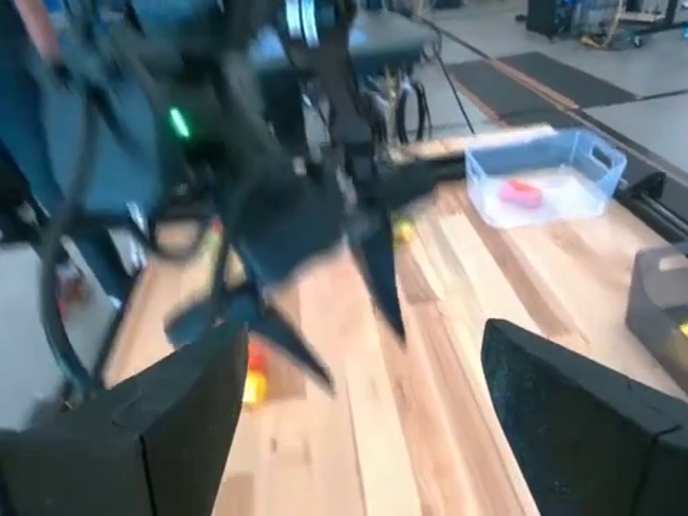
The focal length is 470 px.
the spot at 682,46 depth (from camera): 441.6 centimeters
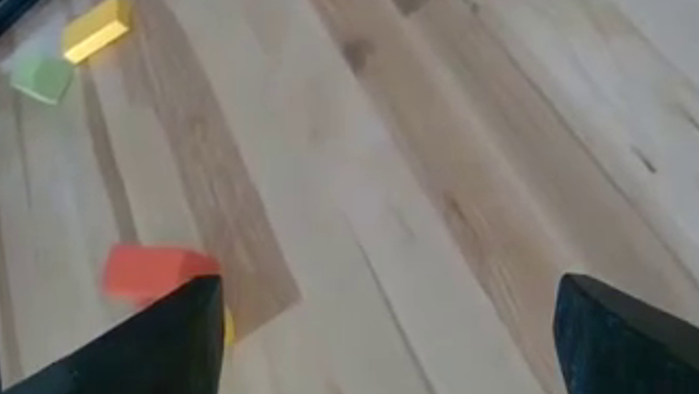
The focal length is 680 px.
the spot at 11,206 depth (from camera): 52.7 centimeters
